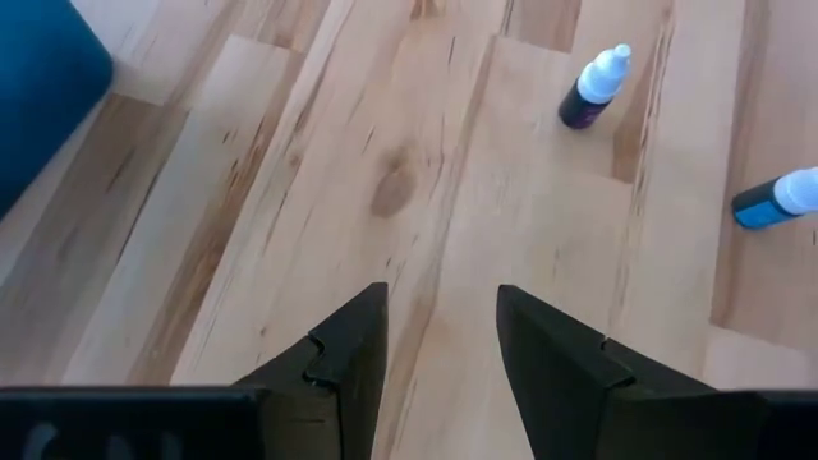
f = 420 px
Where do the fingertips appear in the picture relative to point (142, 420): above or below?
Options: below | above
above
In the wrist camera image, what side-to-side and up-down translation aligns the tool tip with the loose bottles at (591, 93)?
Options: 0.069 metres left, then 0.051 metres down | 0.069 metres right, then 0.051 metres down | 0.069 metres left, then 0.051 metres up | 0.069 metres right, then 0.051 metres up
0.069 metres right, then 0.051 metres up
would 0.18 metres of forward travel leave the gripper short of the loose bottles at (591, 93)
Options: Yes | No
No
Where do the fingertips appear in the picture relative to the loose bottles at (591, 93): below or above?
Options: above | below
below
